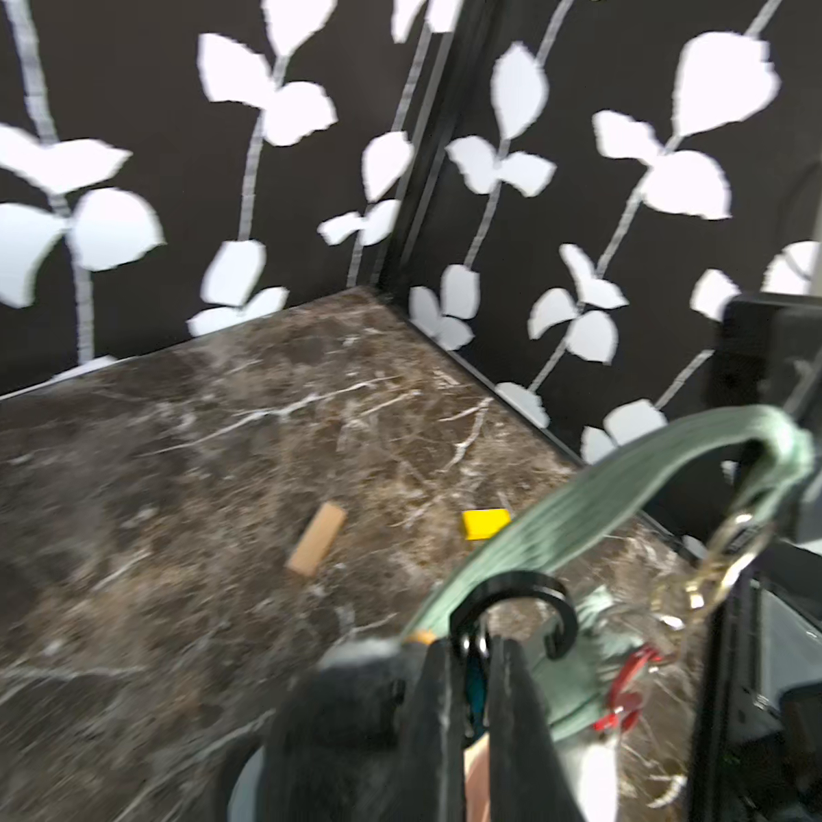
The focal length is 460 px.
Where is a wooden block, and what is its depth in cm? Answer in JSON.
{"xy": [318, 538], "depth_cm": 44.7}
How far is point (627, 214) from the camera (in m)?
0.624
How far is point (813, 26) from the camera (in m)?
0.473
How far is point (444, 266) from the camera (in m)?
0.798
